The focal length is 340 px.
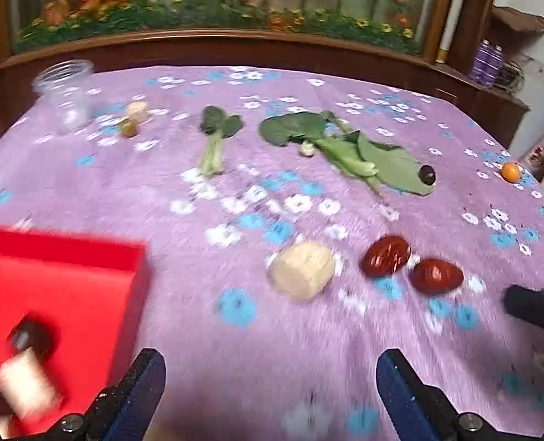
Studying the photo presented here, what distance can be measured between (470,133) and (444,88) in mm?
965

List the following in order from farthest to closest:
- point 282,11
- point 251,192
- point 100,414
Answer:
point 282,11, point 251,192, point 100,414

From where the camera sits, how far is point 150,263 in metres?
0.230

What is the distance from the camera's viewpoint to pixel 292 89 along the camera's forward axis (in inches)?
21.54

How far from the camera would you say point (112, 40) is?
3.271ft

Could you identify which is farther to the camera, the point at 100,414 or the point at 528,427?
the point at 528,427

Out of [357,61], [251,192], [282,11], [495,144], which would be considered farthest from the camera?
[357,61]

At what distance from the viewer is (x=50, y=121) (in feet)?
1.300

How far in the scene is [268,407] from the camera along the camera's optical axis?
0.162 m

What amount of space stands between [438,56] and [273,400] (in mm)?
1614

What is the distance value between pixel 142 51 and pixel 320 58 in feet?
2.215

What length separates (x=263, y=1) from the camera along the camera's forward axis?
3.634 feet

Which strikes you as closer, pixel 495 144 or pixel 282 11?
pixel 495 144

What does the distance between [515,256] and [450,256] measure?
0.331ft

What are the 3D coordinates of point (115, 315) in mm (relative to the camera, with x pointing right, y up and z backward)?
(-99, -58, -190)

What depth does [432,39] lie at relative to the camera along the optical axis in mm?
1222

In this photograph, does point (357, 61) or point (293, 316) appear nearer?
point (293, 316)

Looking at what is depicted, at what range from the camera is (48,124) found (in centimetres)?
38.9

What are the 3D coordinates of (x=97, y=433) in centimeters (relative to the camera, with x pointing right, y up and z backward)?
(-4.2, -4.9, -6.0)

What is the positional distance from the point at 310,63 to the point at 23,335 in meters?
1.311

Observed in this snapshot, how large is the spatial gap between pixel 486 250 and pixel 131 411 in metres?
0.338

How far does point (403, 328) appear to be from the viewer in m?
0.211

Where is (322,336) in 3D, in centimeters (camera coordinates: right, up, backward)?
(3.2, -7.2, -20.1)
